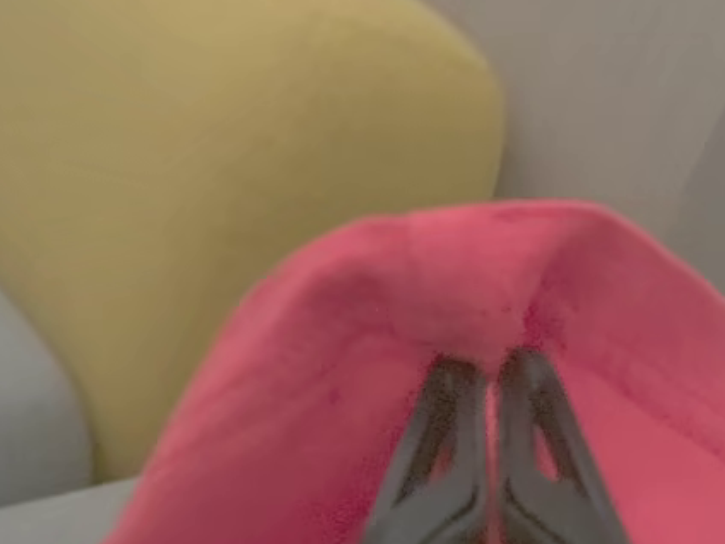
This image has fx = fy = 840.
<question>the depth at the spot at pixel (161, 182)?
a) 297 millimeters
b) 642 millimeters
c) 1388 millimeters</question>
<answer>b</answer>
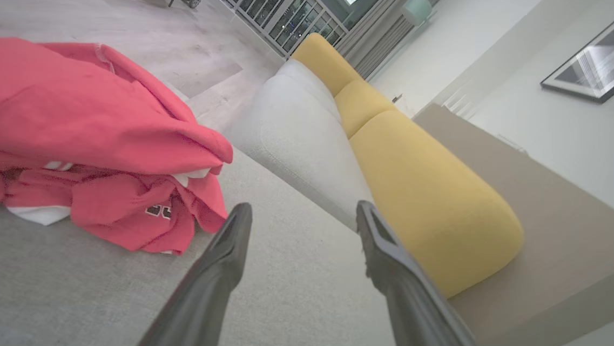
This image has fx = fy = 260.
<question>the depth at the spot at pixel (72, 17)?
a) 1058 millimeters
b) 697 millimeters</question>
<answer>a</answer>
